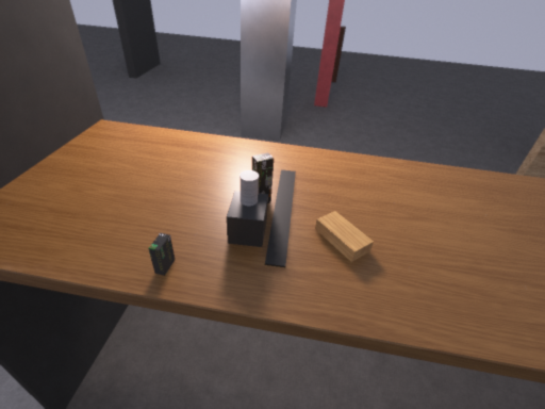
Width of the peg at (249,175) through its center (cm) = 3
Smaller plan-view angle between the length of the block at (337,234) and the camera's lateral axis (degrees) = 55
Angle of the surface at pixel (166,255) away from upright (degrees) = 0
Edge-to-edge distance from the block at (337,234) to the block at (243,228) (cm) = 9
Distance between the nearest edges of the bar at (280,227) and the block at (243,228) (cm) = 1
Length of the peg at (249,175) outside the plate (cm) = 5
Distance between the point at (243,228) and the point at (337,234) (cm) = 16
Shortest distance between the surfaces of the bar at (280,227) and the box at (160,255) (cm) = 14
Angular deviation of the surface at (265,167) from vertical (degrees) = 0
